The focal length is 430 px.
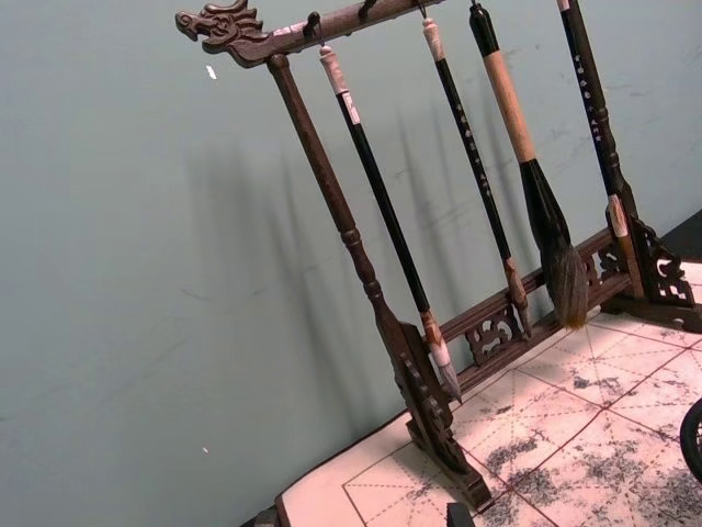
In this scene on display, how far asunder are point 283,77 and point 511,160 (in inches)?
10.82

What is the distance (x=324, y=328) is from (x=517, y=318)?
0.166 meters

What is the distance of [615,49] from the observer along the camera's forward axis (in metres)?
0.464

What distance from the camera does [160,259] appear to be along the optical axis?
1.127 feet

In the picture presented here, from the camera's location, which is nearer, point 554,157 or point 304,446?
point 304,446

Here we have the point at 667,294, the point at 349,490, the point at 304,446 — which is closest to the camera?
the point at 349,490

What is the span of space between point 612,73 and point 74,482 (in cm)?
64.3

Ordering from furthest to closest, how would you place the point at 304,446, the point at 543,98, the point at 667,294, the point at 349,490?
the point at 543,98, the point at 304,446, the point at 667,294, the point at 349,490

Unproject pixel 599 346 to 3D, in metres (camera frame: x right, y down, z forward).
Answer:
(0.196, 0.071, 0.341)

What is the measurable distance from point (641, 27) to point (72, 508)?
28.24 inches

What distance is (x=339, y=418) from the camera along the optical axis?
1.329 feet

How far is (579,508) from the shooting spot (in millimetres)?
242

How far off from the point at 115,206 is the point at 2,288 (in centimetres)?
9.6

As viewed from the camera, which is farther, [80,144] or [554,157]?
[554,157]

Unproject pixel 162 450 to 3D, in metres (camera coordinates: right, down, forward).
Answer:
(-0.159, 0.162, 0.359)

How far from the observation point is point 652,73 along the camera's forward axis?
0.484m

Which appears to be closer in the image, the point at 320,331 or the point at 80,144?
the point at 80,144

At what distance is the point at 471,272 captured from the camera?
0.435 meters

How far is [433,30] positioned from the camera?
305mm

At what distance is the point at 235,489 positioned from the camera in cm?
38.0

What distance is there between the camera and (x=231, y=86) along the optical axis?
34.4 centimetres

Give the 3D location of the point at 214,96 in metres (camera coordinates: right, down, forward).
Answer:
(-0.110, -0.128, 0.342)

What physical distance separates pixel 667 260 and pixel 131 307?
43.9 cm
